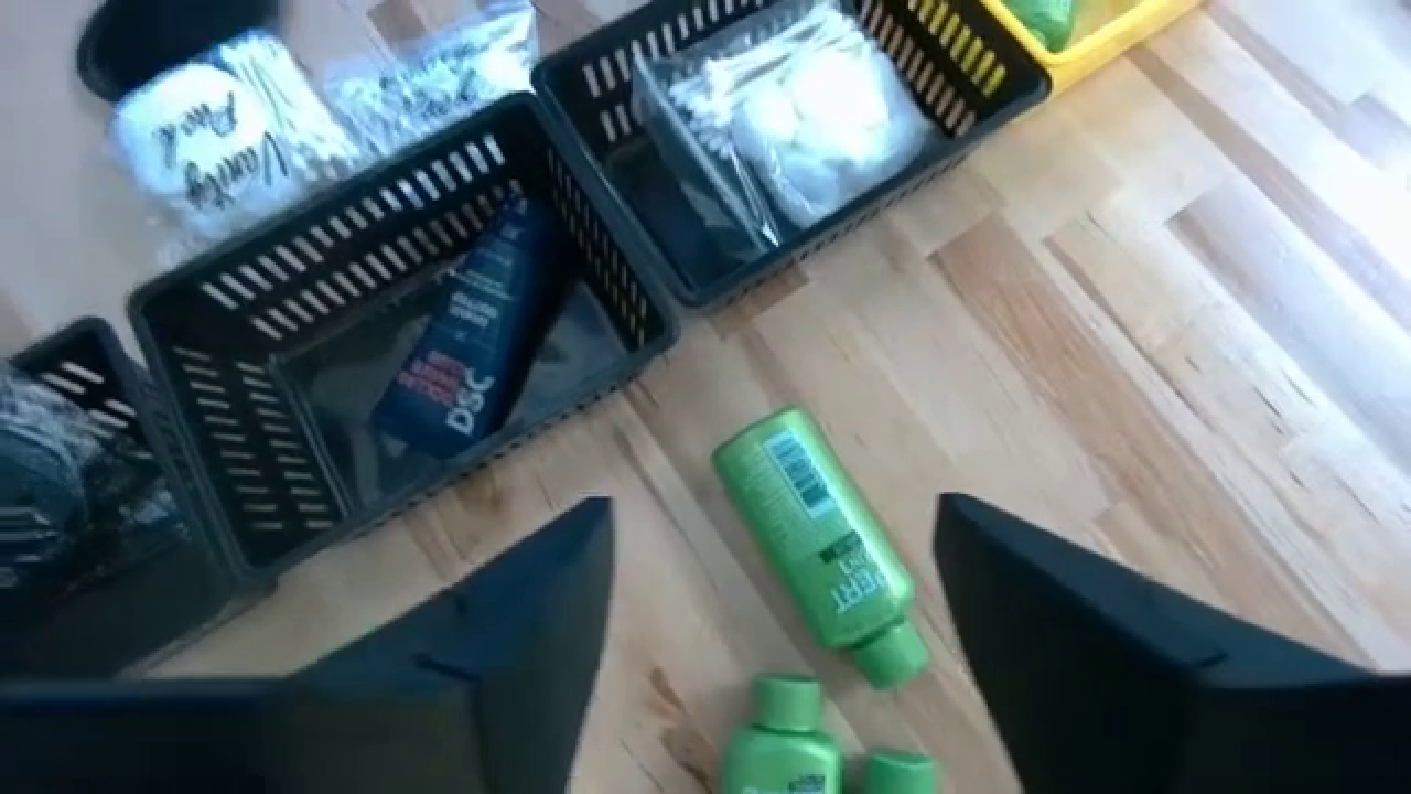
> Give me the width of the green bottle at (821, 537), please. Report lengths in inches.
~1.5 in
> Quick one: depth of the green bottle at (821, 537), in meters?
~0.240 m
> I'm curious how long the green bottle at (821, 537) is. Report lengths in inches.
~3.9 in
